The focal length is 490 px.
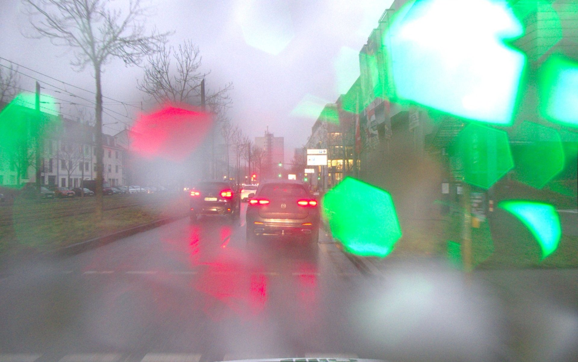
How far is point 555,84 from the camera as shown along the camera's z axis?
3513cm

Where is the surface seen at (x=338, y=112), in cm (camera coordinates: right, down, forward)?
(445, -625, 4869)

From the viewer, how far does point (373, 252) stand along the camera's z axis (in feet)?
35.1

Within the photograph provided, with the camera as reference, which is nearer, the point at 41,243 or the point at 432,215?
the point at 41,243

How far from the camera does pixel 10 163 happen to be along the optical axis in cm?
6744

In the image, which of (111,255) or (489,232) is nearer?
(111,255)

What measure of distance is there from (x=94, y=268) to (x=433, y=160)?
44.9m

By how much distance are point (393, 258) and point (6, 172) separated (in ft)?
231

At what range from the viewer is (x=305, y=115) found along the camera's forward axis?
160ft

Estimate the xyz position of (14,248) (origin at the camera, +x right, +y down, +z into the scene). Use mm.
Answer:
(-5787, 1391, 10068)

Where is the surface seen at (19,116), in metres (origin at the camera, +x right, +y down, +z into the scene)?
(-39.68, -8.48, 70.37)

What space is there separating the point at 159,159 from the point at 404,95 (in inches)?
1385

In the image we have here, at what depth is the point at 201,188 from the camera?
19.2 m

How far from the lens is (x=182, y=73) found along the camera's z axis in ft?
90.8

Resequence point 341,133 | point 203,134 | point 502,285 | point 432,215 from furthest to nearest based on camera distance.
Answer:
point 341,133 → point 203,134 → point 432,215 → point 502,285

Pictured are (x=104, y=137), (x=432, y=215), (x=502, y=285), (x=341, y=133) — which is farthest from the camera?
(x=341, y=133)

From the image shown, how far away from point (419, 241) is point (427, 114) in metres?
40.3

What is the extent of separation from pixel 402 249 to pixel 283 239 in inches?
109

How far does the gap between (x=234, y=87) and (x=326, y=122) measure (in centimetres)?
2061

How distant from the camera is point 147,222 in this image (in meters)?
17.0

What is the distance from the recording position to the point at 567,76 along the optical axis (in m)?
35.0

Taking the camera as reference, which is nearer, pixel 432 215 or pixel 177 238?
pixel 177 238

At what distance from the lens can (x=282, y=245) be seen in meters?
11.4
